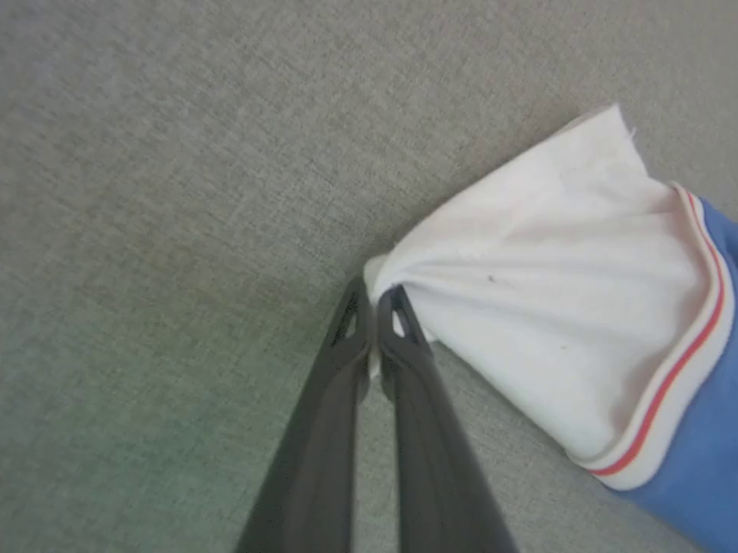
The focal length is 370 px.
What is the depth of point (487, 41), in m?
0.12
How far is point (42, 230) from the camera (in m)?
0.08
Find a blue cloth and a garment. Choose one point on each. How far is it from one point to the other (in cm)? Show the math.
Blue cloth: pixel (719, 475), depth ≈ 14.0 cm
Garment: pixel (654, 329), depth ≈ 12.8 cm
Gap in the image plane ≈ 7.3 cm
Depth gap = 14.0 - 12.8 = 1.2 cm
Total distance = sqrt(gap in the image plane^2 + depth gap^2) = sqrt(7.3^2 + 1.2^2) = 7.4 cm
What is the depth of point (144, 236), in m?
0.09
